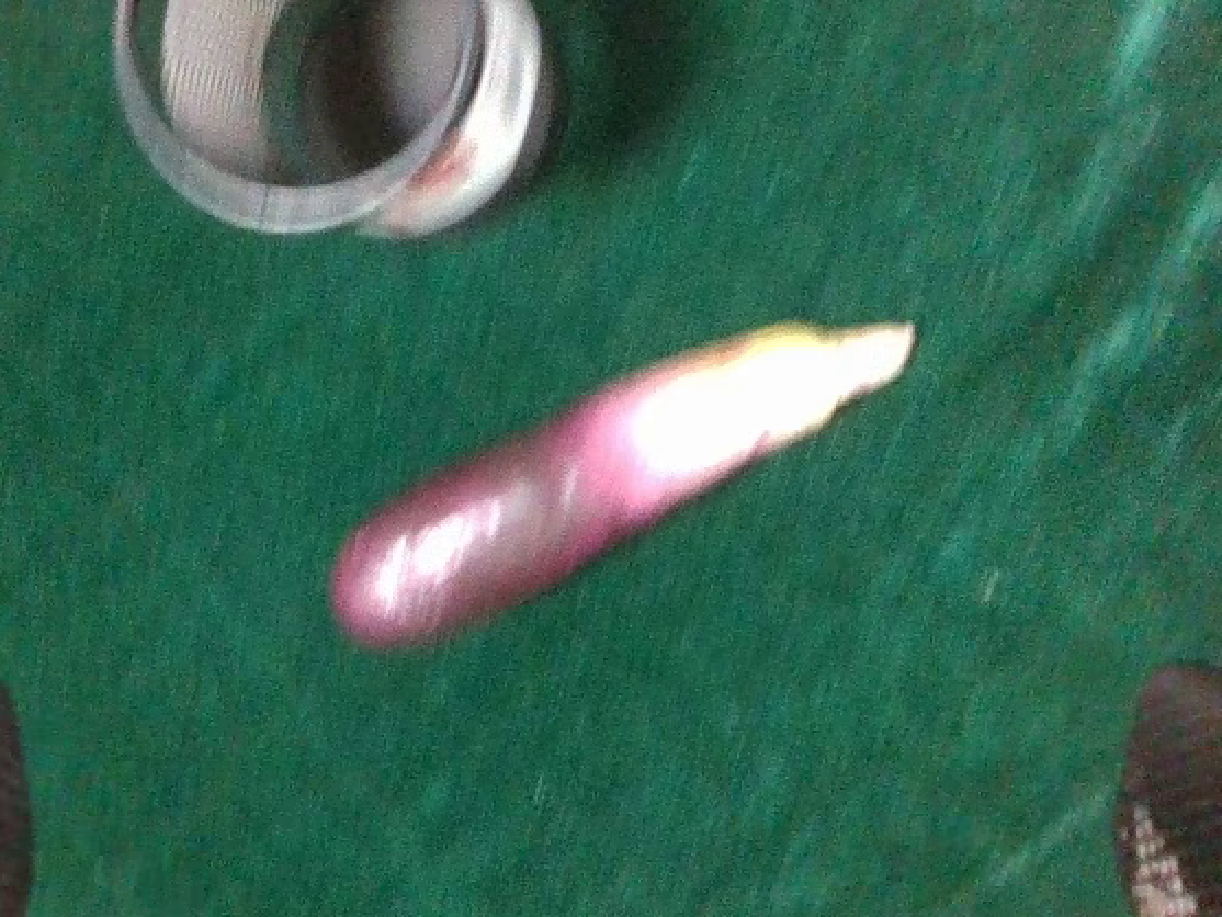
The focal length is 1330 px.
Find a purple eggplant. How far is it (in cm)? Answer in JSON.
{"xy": [586, 481], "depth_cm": 35.1}
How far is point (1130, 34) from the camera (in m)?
0.343
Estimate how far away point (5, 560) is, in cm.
43.7
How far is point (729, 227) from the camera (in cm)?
37.2
